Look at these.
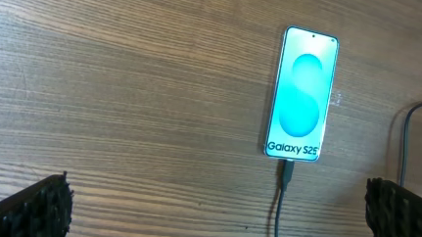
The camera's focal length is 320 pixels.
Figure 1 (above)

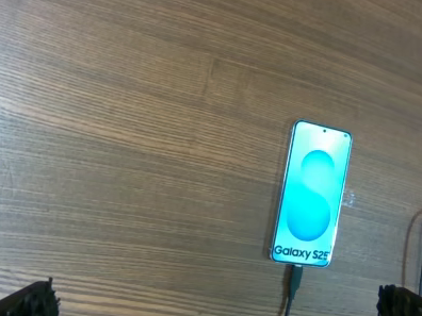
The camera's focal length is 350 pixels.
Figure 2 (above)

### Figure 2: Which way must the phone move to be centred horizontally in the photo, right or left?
left

